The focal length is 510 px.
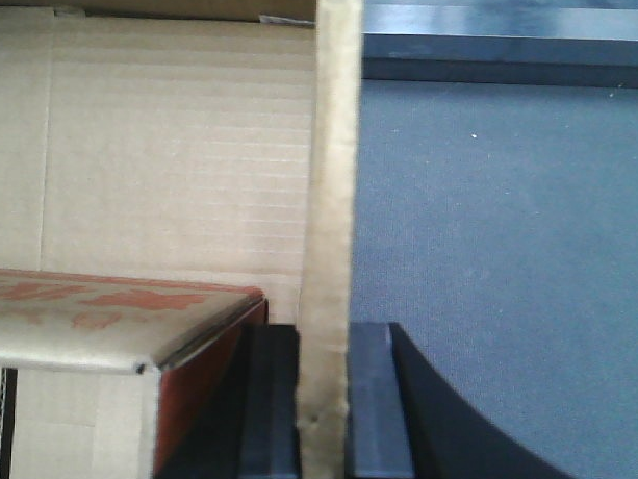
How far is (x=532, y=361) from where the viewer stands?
18.64 inches

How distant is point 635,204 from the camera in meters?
0.564

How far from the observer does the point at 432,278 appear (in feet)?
1.731

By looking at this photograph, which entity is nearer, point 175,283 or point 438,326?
point 175,283

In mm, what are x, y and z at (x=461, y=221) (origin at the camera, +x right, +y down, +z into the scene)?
(156, -20, 563)

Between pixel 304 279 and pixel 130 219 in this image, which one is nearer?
pixel 304 279

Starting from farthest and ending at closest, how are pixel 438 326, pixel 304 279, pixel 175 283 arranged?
pixel 438 326 > pixel 175 283 > pixel 304 279

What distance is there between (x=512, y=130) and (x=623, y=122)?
0.134 metres

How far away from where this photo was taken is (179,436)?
0.123 meters

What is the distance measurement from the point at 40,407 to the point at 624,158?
0.625 metres

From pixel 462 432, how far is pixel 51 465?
0.245 metres

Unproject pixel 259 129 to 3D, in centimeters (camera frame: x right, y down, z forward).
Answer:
(-3.1, -5.7, 26.5)

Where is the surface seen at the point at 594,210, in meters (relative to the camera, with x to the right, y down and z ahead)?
(0.300, -0.031, 0.563)

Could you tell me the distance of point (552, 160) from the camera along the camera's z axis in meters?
0.605

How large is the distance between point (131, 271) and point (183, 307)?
11.7 cm

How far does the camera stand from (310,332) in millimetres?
84

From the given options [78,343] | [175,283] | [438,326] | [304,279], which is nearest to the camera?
[304,279]

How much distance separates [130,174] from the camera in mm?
262

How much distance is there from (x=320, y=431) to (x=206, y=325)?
0.067m

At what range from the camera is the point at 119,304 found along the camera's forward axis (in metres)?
0.144

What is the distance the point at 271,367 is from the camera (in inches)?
3.67

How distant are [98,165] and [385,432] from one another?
230 millimetres

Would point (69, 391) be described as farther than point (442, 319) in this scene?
No
